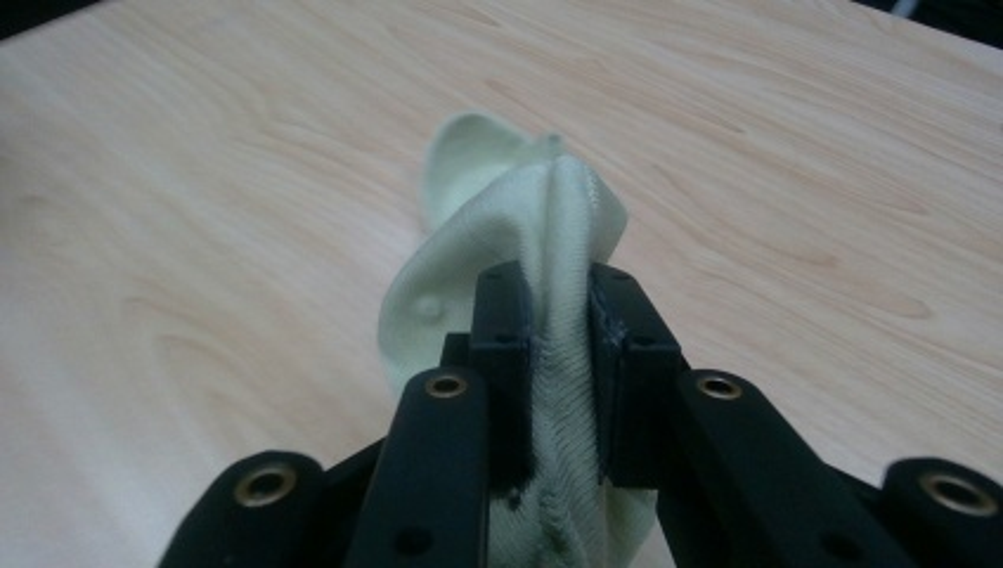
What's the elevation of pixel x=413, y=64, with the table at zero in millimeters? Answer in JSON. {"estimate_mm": 0}
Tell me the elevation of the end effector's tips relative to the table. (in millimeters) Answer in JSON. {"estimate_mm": 96}
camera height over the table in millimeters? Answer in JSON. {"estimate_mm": 192}
